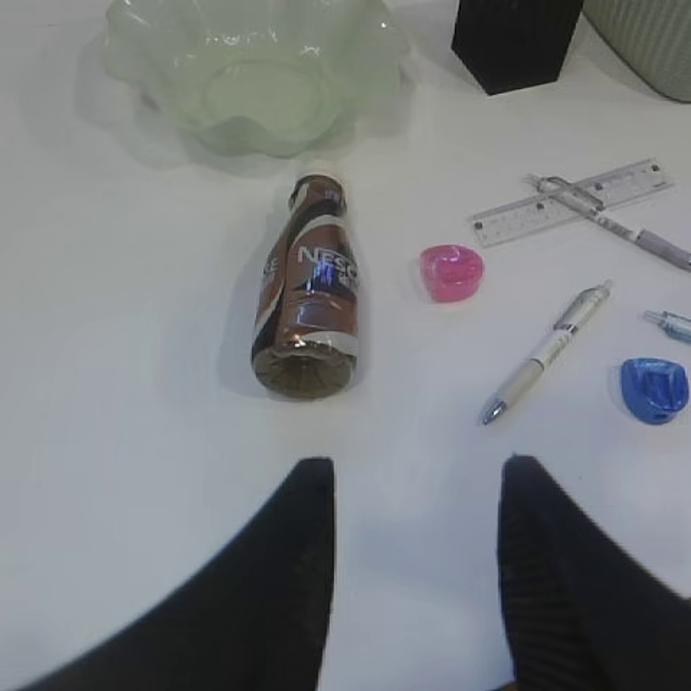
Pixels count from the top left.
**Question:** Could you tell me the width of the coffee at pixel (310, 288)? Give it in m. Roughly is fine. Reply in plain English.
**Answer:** The real-world width of the coffee at pixel (310, 288) is close to 0.05 m.

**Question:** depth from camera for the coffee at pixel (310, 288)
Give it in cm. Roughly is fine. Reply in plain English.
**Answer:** The camera sees the coffee at pixel (310, 288) at a depth of 39 cm.

